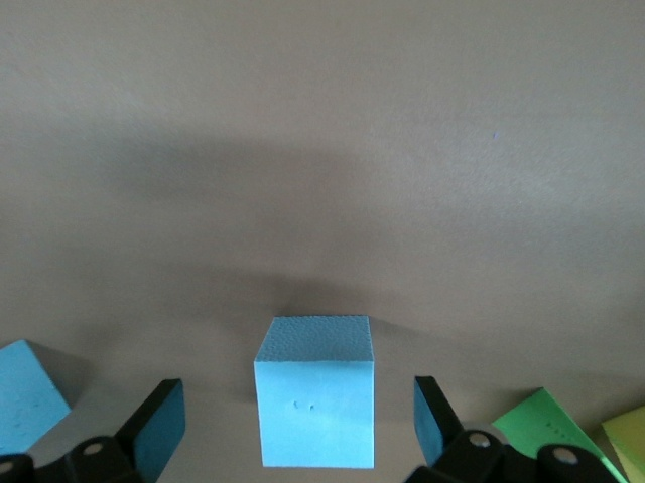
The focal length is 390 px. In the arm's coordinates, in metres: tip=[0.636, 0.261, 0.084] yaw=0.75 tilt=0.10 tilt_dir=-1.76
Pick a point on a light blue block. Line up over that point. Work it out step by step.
Light blue block: at (314, 361)
Going straight down, the gripper lands at: (311, 335)
Error right in the image ≈ 0.004 m
Error up in the image ≈ -0.005 m
Image right, in the arm's axes = (cos(yaw), sin(yaw)) = (cos(0.75), sin(0.75)) = (0.732, 0.682)
Image up, in the arm's axes = (-sin(yaw), cos(yaw)) = (-0.682, 0.732)
Move = error right · image right + error up · image up = 0.004 · (0.732, 0.682) + (-0.005) · (-0.682, 0.732) = (0.006, -0.001) m
Goal = tip + move = (0.636, 0.261) + (0.006, -0.001) = (0.642, 0.260) m
Distance to move = √(0.006² + (-0.001)²) = 0.006 m
Lined up already (within 0.02 m)? 0.006 < 0.02, so yes
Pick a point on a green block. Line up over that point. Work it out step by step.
Green block: at (538, 422)
Going straight down, the gripper lands at: (311, 335)
Error right in the image ≈ 0.135 m
Error up in the image ≈ -0.062 m
Image right, in the arm's axes = (cos(yaw), sin(yaw)) = (cos(0.75), sin(0.75)) = (0.732, 0.682)
Image up, in the arm's axes = (-sin(yaw), cos(yaw)) = (-0.682, 0.732)
Move = error right · image right + error up · image up = 0.135 · (0.732, 0.682) + (-0.062) · (-0.682, 0.732) = (0.141, 0.047) m
Goal = tip + move = (0.636, 0.261) + (0.141, 0.047) = (0.777, 0.308) m
Distance to move = √(0.141² + 0.047²) = 0.149 m
Lined up already (within 0.02 m)? 0.149 ≥ 0.02, so no
